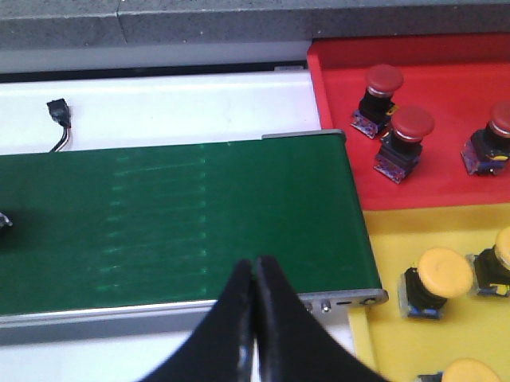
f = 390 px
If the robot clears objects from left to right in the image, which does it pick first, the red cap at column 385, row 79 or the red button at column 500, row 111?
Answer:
the red cap
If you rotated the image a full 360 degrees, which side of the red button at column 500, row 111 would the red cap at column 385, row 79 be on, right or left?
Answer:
left
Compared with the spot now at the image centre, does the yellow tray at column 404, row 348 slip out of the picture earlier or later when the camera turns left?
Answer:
earlier
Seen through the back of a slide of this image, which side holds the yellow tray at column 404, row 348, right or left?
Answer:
left
